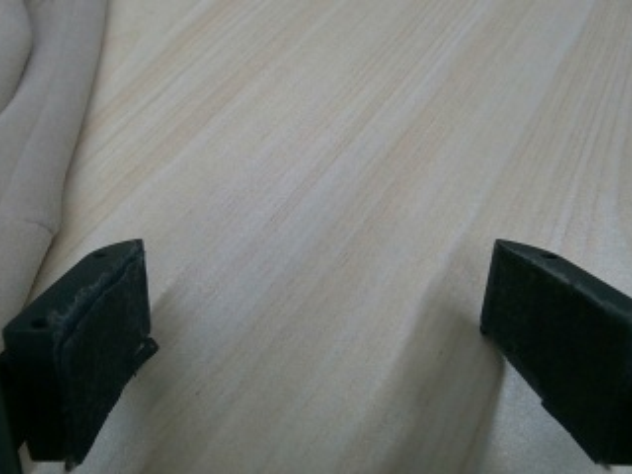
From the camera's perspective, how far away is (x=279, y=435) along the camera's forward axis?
9.6cm

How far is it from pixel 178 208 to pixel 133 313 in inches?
1.80

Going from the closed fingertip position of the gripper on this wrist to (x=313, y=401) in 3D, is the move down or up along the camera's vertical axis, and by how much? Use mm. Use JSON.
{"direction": "down", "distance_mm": 31}

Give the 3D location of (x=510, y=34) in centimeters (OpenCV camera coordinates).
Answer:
(7.1, -7.4, 16.3)

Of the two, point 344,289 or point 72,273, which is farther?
point 344,289

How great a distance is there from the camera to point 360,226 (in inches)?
4.79

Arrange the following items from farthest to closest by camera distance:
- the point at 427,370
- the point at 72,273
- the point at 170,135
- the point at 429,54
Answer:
1. the point at 429,54
2. the point at 170,135
3. the point at 427,370
4. the point at 72,273

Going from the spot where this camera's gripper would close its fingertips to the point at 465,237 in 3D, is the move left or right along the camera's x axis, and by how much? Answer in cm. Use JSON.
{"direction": "right", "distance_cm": 4.1}

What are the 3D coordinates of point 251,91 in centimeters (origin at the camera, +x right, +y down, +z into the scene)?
(-2.1, -4.8, 14.0)

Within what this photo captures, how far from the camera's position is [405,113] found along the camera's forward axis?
14.1cm

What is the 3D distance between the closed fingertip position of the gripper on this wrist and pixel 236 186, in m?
0.033

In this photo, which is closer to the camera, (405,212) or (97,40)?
(405,212)

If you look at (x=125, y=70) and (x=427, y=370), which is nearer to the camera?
(x=427, y=370)

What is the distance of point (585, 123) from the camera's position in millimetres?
145

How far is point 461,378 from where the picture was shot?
0.106 m

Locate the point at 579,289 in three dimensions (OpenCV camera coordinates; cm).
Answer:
(4.2, 0.8, 7.3)

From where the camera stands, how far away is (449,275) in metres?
0.117

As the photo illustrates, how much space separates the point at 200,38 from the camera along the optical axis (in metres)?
0.150

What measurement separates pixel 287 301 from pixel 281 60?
8.7 cm

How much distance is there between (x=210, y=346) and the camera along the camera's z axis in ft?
0.339

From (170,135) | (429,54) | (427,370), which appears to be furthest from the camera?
(429,54)

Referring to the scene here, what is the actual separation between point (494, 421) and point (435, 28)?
5.24 inches

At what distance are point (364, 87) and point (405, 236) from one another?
0.056m

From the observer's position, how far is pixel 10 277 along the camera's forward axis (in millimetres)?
101

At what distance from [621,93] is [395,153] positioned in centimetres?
8.3

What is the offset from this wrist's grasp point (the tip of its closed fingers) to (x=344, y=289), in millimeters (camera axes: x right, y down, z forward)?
(8, 6, -1)
